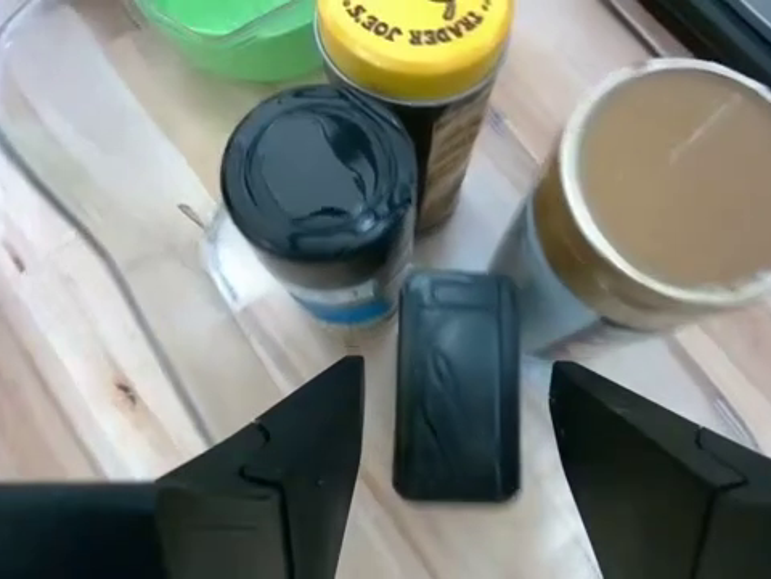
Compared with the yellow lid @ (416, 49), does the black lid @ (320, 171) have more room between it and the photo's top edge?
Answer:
yes
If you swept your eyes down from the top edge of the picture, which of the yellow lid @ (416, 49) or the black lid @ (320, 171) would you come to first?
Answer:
the yellow lid
